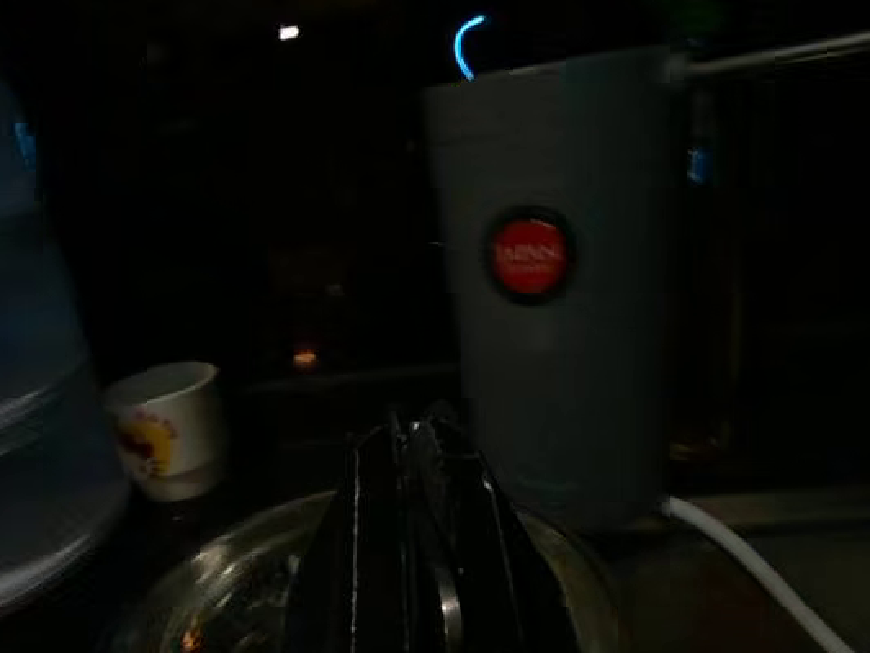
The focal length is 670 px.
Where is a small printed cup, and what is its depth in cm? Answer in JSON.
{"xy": [165, 411], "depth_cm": 45.2}
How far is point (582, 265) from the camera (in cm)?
30.6
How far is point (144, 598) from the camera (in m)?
0.241
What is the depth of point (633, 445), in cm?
34.3
